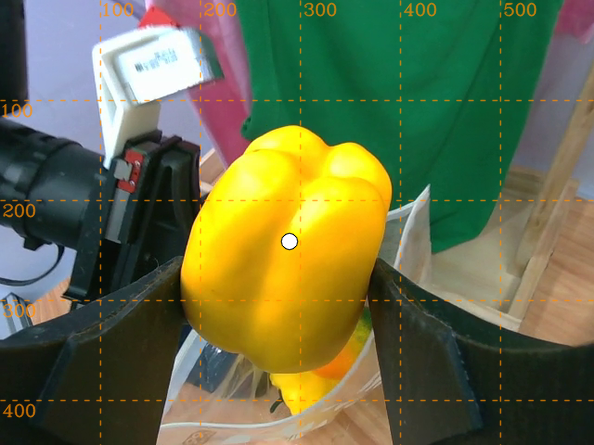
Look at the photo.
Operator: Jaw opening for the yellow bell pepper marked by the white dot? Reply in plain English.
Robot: 6.2 centimeters or so.
